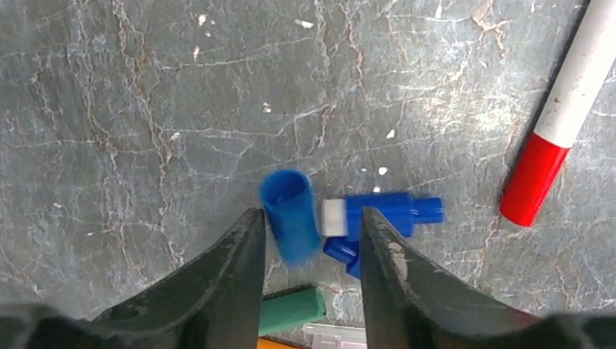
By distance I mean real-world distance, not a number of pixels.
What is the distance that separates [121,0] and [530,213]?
149 millimetres

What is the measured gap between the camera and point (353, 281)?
18.5 centimetres

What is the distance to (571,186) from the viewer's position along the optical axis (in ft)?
0.537

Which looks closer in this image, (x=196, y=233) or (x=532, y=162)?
(x=532, y=162)

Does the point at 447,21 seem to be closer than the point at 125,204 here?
Yes

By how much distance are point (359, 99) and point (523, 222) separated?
0.227 feet

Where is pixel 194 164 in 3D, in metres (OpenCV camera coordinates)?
(-0.040, -0.004, 0.169)

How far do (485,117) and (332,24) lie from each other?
59 millimetres

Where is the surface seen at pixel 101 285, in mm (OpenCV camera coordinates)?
(-82, 44, 193)

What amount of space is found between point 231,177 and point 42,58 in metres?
0.073

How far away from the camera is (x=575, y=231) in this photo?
17.1 cm

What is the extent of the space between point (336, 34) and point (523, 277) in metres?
0.114

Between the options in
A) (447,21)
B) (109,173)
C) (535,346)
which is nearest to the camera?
(535,346)

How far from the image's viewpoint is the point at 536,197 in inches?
6.17

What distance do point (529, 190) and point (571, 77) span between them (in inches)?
1.50

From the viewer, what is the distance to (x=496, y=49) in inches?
5.79

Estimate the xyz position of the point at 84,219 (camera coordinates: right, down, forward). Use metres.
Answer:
(-0.083, 0.017, 0.181)

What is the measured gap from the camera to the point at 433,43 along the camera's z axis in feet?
0.484

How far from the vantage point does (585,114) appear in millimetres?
145

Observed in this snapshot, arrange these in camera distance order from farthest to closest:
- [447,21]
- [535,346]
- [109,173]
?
[109,173], [447,21], [535,346]

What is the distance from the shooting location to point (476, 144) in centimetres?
16.0

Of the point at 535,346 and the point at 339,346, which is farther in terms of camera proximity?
the point at 339,346

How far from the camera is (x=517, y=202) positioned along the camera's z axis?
15.9 centimetres
